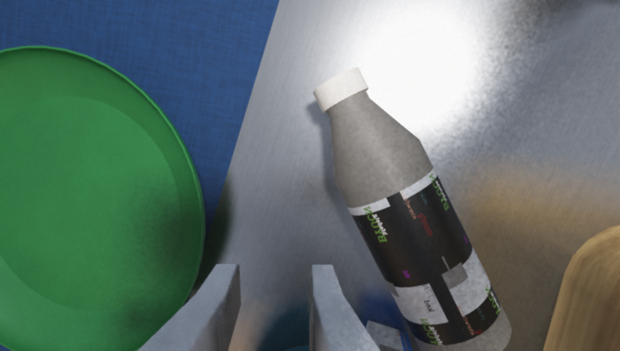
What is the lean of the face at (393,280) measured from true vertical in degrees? 38 degrees
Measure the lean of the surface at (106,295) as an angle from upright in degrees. 90 degrees
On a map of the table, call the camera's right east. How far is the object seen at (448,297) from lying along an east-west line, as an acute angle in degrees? 63 degrees
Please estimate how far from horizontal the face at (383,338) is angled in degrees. 90 degrees
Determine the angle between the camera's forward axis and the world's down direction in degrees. 10 degrees
